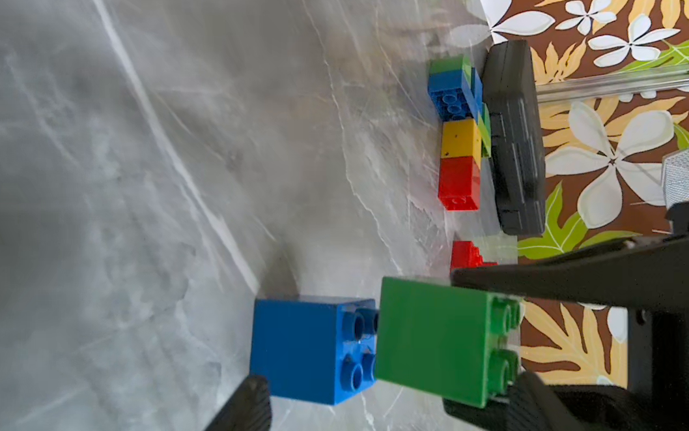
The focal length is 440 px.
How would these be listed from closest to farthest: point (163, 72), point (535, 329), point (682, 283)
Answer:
point (682, 283) < point (163, 72) < point (535, 329)

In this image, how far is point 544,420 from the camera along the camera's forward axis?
0.080 metres

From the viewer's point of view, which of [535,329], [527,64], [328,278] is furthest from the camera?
[535,329]

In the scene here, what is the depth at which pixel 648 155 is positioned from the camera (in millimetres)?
786

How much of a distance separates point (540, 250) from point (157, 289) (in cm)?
83.6

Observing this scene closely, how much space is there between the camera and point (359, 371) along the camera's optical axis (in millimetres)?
174

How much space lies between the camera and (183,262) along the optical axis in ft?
0.505

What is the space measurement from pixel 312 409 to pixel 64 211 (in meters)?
0.140

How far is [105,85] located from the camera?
0.129 metres

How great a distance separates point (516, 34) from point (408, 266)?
0.613m

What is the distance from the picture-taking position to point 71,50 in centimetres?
12.1

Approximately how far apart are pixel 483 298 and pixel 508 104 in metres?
0.458

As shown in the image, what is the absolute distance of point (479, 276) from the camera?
14.2 cm

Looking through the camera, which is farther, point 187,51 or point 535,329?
point 535,329

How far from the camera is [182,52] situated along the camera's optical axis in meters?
0.152

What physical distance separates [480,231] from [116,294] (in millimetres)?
481

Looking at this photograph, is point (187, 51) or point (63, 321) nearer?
point (63, 321)

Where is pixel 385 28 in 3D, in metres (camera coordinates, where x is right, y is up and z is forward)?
(0.030, 0.127, 0.302)

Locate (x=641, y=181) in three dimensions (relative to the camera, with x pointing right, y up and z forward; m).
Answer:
(0.569, 0.059, 0.783)

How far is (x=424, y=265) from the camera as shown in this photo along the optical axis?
362 mm

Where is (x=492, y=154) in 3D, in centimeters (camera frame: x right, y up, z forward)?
(22.0, 8.4, 62.5)

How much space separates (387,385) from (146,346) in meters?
0.184

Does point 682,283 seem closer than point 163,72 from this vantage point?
Yes
